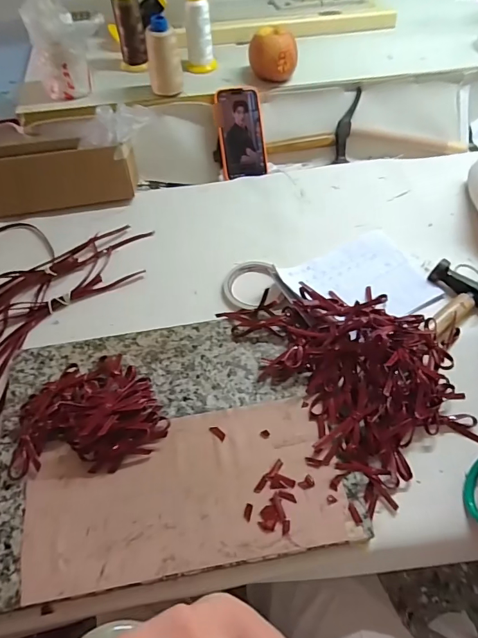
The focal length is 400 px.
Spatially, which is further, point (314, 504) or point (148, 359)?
point (148, 359)

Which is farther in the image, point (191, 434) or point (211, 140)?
point (211, 140)

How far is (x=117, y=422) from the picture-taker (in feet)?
1.39

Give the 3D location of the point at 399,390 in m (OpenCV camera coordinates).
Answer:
(0.179, 0.080, 0.451)

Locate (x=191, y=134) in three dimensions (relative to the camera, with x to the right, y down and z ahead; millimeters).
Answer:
(-90, -347, 761)

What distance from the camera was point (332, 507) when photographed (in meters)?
0.41

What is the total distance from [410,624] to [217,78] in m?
1.28

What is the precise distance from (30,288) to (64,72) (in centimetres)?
39.6

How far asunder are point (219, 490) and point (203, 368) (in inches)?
5.61

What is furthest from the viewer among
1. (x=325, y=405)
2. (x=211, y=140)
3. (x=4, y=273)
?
(x=211, y=140)

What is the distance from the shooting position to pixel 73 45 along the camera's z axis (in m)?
0.69

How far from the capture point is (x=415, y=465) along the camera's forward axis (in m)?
0.45

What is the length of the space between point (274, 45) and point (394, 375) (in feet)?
1.95

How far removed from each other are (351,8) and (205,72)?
1.256ft

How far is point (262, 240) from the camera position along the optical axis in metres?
0.64

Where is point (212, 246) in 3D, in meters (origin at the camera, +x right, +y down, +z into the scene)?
(-0.041, -0.114, 0.639)

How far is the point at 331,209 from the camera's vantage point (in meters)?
0.68

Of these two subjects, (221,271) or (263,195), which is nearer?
(221,271)

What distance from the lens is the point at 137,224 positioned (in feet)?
2.20

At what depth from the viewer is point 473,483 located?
0.43m

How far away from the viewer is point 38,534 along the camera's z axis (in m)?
0.40

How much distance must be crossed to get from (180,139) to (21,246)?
13.68 inches

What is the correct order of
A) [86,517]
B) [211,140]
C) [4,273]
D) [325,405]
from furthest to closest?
[211,140], [4,273], [325,405], [86,517]
